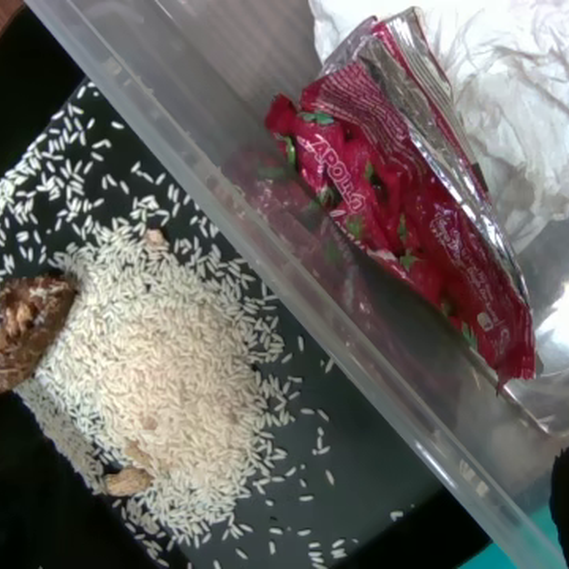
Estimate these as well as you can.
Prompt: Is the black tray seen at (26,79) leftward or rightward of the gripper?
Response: left

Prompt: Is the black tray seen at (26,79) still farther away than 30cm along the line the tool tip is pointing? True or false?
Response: False.

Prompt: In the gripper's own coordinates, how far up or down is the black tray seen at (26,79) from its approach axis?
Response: Up by 5.5cm.

